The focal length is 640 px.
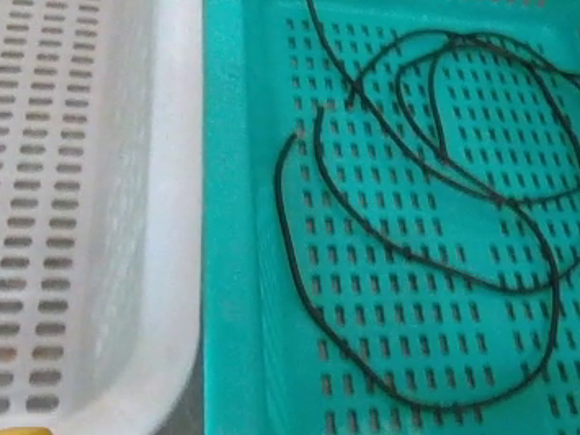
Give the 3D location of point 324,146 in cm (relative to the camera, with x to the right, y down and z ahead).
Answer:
(1.8, -3.6, 32.5)

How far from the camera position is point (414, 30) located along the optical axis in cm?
37.7

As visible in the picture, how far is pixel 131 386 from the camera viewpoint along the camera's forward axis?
150 mm

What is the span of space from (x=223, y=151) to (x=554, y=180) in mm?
221

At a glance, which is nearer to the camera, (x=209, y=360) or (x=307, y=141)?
(x=209, y=360)

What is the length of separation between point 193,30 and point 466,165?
6.90 inches

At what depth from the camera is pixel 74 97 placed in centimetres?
31.7

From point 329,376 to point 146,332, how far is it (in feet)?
0.400

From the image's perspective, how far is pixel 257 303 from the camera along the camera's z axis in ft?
0.543

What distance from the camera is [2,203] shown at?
11.11 inches

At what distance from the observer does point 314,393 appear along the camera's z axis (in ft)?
0.838

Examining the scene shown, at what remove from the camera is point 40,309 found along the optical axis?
10.27 inches

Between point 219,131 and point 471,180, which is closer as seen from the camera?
point 219,131

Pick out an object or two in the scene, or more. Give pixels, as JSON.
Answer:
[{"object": "black cable", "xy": [281, 210]}]

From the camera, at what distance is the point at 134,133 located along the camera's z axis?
9.10 inches

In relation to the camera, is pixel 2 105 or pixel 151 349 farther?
pixel 2 105

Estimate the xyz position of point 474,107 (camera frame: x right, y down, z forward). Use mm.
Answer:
(105, -63, 357)

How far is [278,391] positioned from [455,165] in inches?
5.60
